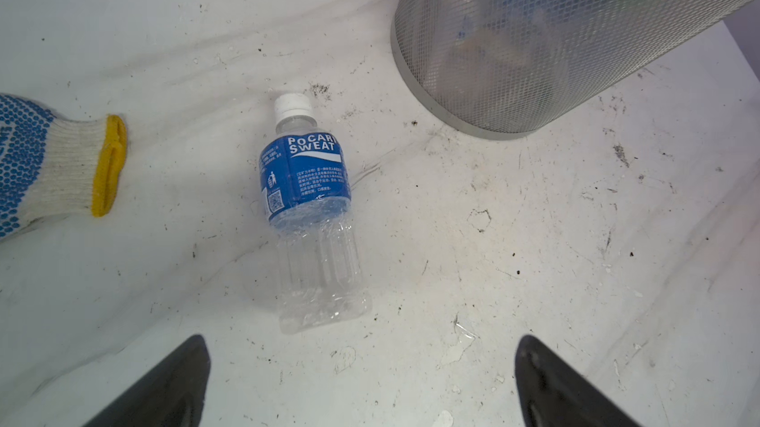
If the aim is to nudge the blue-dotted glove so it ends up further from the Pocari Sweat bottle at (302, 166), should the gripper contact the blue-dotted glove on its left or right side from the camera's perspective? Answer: Right
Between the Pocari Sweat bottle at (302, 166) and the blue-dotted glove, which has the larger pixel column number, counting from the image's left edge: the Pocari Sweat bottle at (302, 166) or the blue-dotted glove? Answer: The Pocari Sweat bottle
